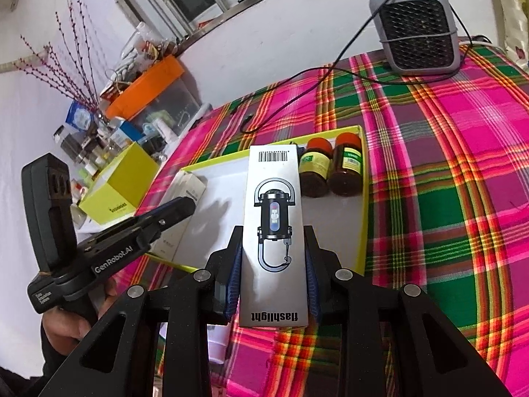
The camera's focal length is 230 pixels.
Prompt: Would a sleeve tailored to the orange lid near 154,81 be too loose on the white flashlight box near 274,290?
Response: yes

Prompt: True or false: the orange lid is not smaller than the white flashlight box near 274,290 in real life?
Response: true

